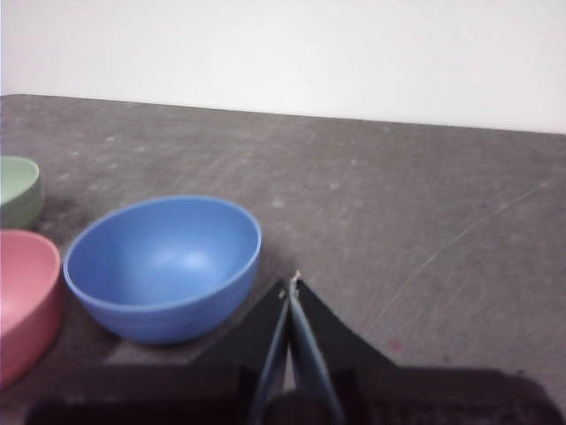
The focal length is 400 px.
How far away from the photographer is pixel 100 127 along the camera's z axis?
0.744 m

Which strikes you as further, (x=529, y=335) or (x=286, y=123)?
(x=286, y=123)

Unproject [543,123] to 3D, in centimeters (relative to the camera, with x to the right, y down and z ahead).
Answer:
(44.1, -15.3, 69.7)

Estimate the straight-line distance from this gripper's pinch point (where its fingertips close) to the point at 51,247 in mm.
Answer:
256

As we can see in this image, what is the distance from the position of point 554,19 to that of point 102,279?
2.386 ft

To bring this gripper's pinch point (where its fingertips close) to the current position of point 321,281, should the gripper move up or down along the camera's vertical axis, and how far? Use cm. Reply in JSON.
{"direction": "down", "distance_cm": 4.1}

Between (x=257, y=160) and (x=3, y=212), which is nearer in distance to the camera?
(x=3, y=212)

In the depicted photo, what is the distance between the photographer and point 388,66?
2.336 feet

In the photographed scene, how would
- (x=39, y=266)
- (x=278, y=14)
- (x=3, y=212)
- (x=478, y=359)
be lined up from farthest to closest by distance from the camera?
(x=278, y=14) → (x=3, y=212) → (x=39, y=266) → (x=478, y=359)

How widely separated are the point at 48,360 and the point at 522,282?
16.25 inches

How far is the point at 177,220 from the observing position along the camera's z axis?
1.262 feet

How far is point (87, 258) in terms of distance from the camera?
0.325 m

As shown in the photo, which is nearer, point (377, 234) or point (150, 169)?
point (377, 234)

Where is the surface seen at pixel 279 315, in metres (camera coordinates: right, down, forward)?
(-0.003, 0.027, 0.102)

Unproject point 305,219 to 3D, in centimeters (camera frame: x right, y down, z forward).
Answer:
(1.8, 0.9, 47.3)

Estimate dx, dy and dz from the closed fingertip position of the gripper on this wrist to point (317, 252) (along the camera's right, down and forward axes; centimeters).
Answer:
(2.9, 1.8, 28.4)

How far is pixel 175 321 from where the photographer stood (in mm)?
274

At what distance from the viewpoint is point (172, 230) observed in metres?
0.386

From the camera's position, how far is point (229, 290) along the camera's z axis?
28.2 cm

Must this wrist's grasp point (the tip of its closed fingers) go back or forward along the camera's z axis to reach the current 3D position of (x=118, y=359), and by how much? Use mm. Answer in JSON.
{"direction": "forward", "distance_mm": 176}

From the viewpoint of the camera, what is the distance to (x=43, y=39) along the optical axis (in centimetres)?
85.6

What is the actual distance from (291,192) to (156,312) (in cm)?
29.5

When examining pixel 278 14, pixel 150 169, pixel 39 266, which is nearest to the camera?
pixel 39 266

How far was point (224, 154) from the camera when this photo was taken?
2.084 ft

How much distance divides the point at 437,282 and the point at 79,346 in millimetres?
315

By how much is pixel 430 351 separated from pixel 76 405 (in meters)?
0.305

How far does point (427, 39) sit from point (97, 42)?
65.0 cm
